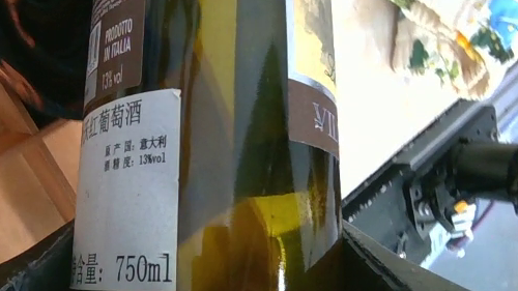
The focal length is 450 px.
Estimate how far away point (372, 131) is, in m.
0.402
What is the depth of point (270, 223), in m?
0.095
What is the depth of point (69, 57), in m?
0.176
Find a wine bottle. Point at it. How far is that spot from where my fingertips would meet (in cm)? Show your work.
Where the fingertips would meet: pixel (208, 227), depth ≈ 14.9 cm
Wine bottle: pixel (208, 271), depth ≈ 9.2 cm
Forward = object depth - fingertip depth = 9.2 - 14.9 = -5.7 cm
Right of the fingertips ≈ 0.0 cm
Down from the fingertips ≈ 0.2 cm
Total distance = √(forward² + right² + down²) = √((-5.7)² + 0.0² + 0.2²) = 5.7 cm
